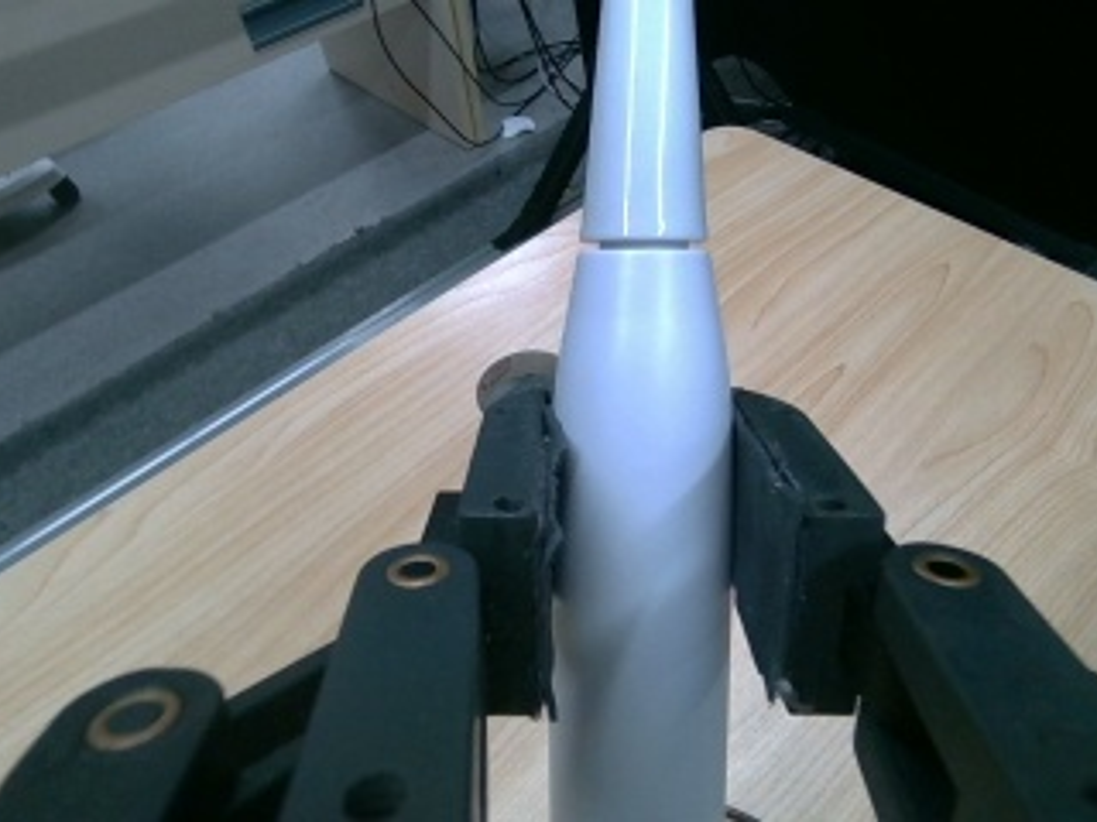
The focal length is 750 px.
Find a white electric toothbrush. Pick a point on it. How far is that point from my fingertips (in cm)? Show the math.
Where the fingertips would meet: at (626, 460), depth ≈ 11.4 cm
White electric toothbrush: at (639, 628), depth ≈ 9.1 cm
Forward = object depth − fingertip depth = 9.1 − 11.4 = -2.3 cm
Right of the fingertips ≈ 0.0 cm
Down from the fingertips ≈ 1.9 cm
Straight-line distance = √(forward² + right² + down²) = √((-2.3)² + 0.0² + 1.9²) = 3.0 cm
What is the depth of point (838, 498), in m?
0.077
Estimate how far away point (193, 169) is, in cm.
156.6
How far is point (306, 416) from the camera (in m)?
0.354
